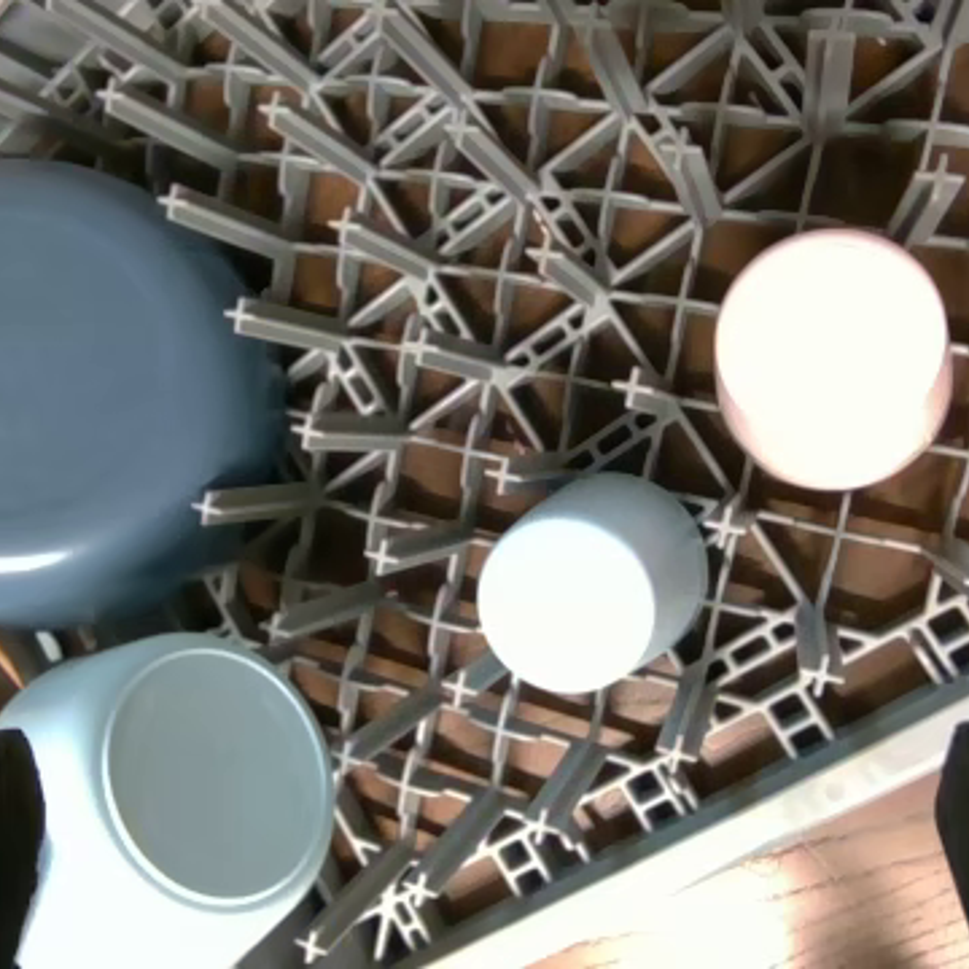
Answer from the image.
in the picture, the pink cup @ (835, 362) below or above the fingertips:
above
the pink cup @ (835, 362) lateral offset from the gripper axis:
right 8.8 centimeters
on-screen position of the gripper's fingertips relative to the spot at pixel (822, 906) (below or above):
above
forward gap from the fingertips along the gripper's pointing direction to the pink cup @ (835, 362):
15.0 centimeters
